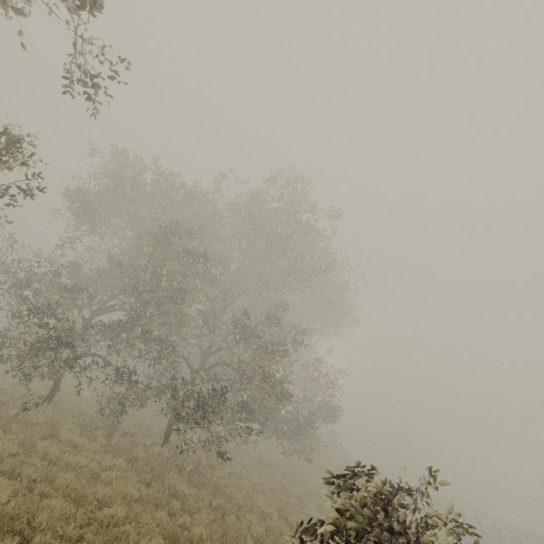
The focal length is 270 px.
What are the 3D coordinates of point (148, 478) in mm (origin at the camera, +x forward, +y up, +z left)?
(9539, -7229, 4337)

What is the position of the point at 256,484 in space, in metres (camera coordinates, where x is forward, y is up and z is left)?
(12.52, -9.76, 0.72)

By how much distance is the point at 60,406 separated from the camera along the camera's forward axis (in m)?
13.8

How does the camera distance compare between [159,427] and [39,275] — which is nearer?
[39,275]

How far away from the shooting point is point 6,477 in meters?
7.27

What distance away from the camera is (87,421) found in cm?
1408

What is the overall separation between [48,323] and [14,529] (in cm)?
683

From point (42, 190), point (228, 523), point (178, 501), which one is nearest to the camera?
point (42, 190)

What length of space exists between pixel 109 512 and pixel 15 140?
27.7ft

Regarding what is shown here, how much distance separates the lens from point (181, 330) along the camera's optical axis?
45.4ft

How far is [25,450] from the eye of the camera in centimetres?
868

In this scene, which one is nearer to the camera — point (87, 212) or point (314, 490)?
point (87, 212)

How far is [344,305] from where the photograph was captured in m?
23.9

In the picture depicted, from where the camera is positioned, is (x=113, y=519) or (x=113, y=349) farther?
(x=113, y=349)

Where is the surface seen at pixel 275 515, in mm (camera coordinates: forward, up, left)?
(10430, -9338, -147)

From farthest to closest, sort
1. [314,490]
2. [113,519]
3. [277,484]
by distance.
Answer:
[314,490] > [277,484] > [113,519]

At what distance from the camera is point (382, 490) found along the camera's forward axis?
15.7ft

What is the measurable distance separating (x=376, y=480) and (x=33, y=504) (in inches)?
295

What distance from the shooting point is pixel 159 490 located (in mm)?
9164

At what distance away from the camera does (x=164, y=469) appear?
1130 centimetres

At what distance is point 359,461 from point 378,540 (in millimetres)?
1127
